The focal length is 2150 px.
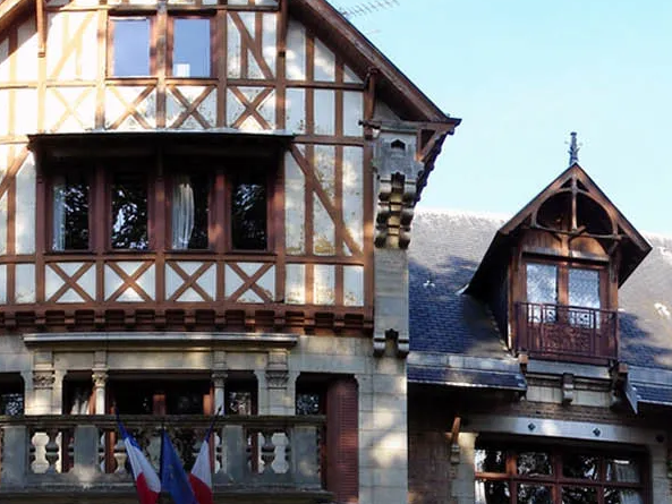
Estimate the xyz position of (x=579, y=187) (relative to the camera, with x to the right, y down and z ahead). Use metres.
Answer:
(3.43, -0.90, 30.76)

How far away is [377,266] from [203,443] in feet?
13.7

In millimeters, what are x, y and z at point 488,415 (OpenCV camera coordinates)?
(2134, 2283, 30201)

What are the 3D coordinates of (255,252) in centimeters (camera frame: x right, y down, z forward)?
(-103, 0, 2754)

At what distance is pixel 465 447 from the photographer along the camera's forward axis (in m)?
30.2

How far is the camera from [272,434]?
25081 mm

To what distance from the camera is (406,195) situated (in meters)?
27.9

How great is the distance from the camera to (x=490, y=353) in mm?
30184

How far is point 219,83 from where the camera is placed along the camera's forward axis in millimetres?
27830

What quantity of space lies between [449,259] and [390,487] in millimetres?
6828

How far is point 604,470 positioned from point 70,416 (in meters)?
9.55

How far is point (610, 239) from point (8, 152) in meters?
8.94

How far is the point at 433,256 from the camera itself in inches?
1318

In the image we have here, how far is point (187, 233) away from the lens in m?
27.6

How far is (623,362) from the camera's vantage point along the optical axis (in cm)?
3092

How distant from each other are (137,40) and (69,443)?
577 cm

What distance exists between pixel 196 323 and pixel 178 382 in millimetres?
837

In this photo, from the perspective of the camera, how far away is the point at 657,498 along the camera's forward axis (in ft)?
102

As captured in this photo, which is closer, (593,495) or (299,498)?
(299,498)

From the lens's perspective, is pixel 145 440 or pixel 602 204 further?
pixel 602 204
